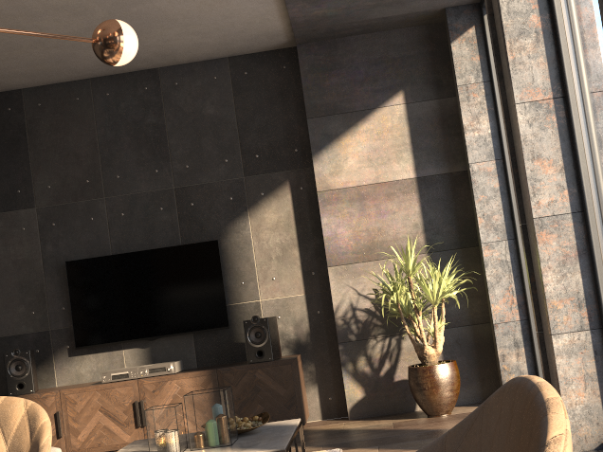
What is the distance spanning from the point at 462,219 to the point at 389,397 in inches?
59.1

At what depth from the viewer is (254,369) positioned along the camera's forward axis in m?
6.22

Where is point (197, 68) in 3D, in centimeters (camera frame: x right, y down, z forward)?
(-86, -130, 700)

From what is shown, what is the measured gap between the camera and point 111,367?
269 inches

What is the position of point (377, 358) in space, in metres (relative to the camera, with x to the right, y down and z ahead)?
(0.59, 1.04, 6.49)

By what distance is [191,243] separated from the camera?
22.6 feet

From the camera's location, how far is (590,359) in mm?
4193

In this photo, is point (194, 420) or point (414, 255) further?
point (414, 255)

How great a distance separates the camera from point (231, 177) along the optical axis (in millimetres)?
6895

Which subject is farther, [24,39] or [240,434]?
[24,39]

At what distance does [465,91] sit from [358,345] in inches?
82.9

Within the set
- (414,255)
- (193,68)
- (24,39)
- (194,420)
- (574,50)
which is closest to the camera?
(194,420)

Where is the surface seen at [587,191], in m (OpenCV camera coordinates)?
(1.44, -0.17, 4.21)

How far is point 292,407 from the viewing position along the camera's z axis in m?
6.18

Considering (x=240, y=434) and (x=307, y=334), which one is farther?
(x=307, y=334)

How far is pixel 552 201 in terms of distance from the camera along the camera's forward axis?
428 centimetres

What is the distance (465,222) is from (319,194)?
3.85 ft

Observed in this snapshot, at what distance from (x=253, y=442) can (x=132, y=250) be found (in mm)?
3336

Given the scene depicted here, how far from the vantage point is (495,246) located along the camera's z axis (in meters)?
6.17

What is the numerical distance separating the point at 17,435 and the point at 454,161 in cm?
553

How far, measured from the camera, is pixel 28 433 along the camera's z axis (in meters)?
1.37

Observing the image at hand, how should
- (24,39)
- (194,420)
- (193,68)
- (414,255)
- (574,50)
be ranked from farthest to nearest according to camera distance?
(193,68) → (414,255) → (24,39) → (574,50) → (194,420)

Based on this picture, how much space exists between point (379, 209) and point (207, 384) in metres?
1.89
